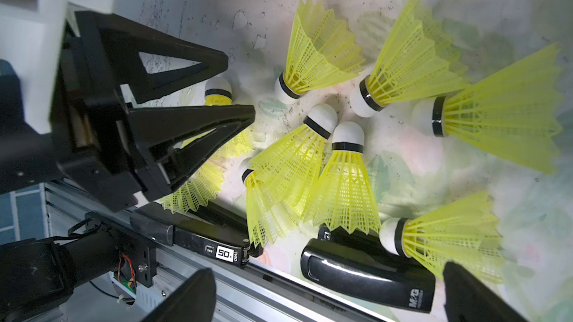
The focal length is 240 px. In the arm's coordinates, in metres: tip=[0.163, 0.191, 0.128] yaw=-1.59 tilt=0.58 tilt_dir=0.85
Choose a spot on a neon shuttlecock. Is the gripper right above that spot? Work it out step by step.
Neon shuttlecock: pixel (325, 60)
Spot straight below the gripper: (386, 191)
Offset right in the picture: about -0.044 m
Offset up in the picture: about 0.100 m
Picture right, in the arm's axes = (cos(yaw), sin(yaw)) = (cos(-1.59), sin(-1.59)) = (-0.019, -1.000)
Picture up, in the arm's axes = (-sin(yaw), cos(yaw)) = (1.000, -0.019)
Move = offset right * picture right + offset up * picture up = -0.044 * (-0.019, -1.000) + 0.100 * (1.000, -0.019) = (0.101, 0.042) m
Target = tip + move = (0.163, 0.191) + (0.101, 0.042) = (0.264, 0.233) m
Distance to move = sqrt(0.101^2 + 0.042^2) = 0.109 m
Lined up (within 0.02 m)? 0.109 >= 0.02, so no
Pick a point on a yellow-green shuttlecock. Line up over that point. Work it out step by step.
Yellow-green shuttlecock: pixel (287, 165)
Spot straight below the gripper: (386, 191)
Offset right in the picture: about -0.073 m
Offset up in the picture: about 0.022 m
Picture right, in the arm's axes = (cos(yaw), sin(yaw)) = (cos(-1.59), sin(-1.59)) = (-0.019, -1.000)
Picture up, in the arm's axes = (-sin(yaw), cos(yaw)) = (1.000, -0.019)
Move = offset right * picture right + offset up * picture up = -0.073 * (-0.019, -1.000) + 0.022 * (1.000, -0.019) = (0.023, 0.073) m
Target = tip + move = (0.163, 0.191) + (0.023, 0.073) = (0.186, 0.264) m
Distance to move = sqrt(0.023^2 + 0.073^2) = 0.077 m
Lined up before moving (within 0.02 m)? 0.077 >= 0.02, so no
